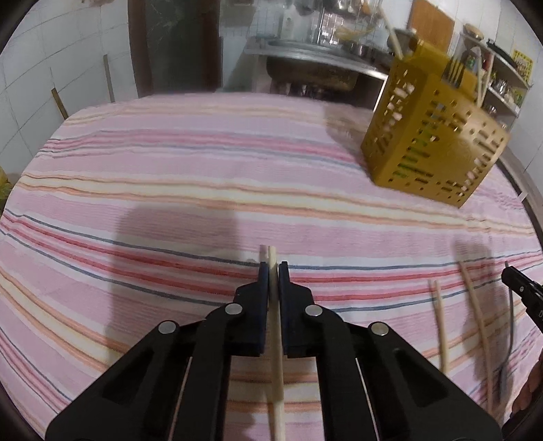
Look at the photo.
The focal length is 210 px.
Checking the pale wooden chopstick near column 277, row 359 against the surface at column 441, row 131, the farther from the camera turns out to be the surface at column 441, row 131.
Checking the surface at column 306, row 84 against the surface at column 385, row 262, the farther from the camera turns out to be the surface at column 306, row 84.
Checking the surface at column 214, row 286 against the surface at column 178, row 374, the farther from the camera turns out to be the surface at column 214, row 286.
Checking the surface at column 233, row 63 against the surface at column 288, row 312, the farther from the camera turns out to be the surface at column 233, row 63.
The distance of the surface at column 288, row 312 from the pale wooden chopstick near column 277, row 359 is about 2.0 in.
